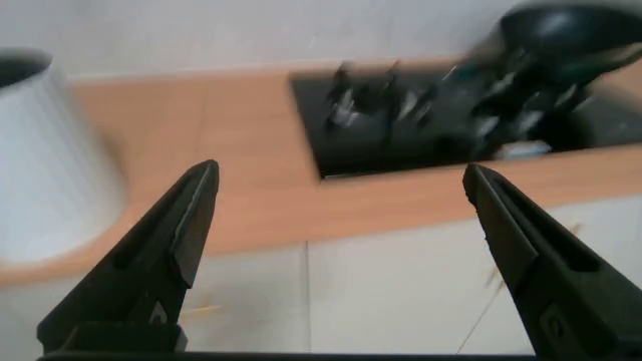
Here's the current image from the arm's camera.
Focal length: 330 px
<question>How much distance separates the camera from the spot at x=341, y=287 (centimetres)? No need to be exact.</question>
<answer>58 centimetres</answer>
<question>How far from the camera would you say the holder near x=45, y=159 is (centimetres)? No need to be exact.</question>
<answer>35 centimetres</answer>
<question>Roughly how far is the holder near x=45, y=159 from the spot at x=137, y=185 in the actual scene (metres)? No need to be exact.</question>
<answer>0.15 metres</answer>
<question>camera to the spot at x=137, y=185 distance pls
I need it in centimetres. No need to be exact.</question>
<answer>50 centimetres</answer>
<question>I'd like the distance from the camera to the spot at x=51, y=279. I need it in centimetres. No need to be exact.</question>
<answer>38 centimetres</answer>
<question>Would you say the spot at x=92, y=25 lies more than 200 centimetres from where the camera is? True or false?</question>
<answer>False</answer>
